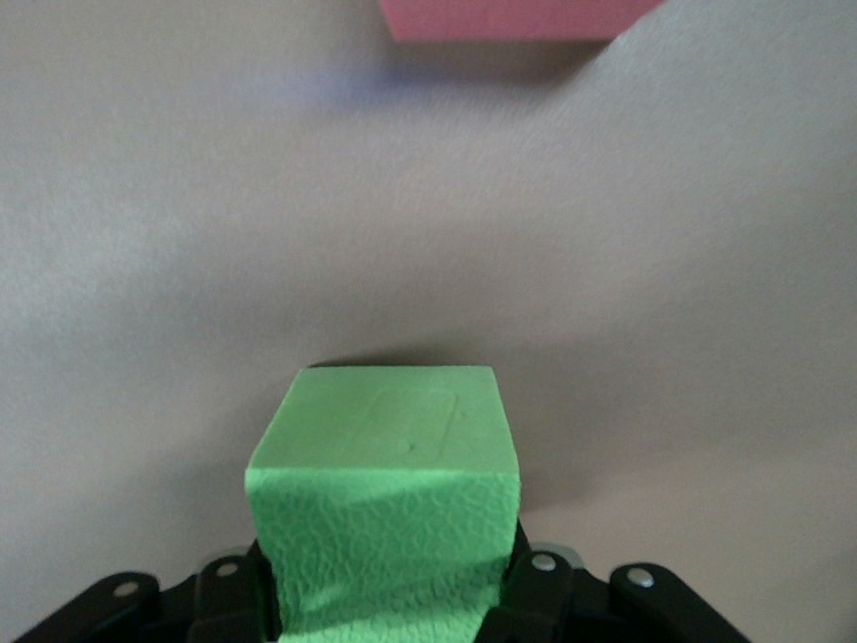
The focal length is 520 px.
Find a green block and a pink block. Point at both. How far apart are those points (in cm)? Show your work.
Green block: pixel (384, 481), depth ≈ 10.9 cm
Pink block: pixel (423, 20), depth ≈ 12.1 cm
Difference in the image plane ≈ 10.5 cm
Depth difference = 12.1 − 10.9 = 1.2 cm
Straight-line distance = √(difference in the image plane² + depth difference²) = √(10.5² + 1.2²) = 10.6 cm
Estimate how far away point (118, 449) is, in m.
0.17
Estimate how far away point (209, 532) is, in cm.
18.4
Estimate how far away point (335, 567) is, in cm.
11.8
